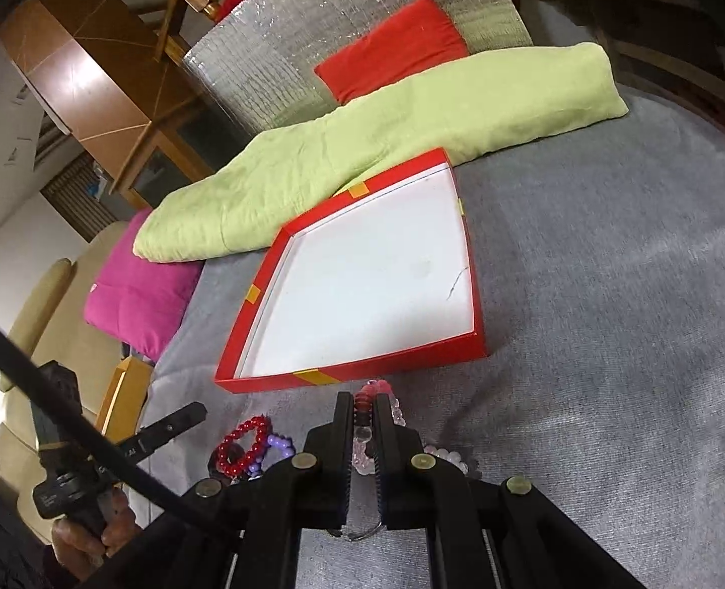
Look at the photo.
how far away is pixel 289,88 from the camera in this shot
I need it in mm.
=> 819 mm.
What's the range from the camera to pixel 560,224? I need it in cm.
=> 21.1 cm.
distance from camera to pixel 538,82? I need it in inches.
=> 9.9 in.
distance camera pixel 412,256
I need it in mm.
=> 276 mm.
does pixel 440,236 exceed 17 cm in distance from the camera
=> Yes.
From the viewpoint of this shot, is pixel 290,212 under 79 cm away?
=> Yes.
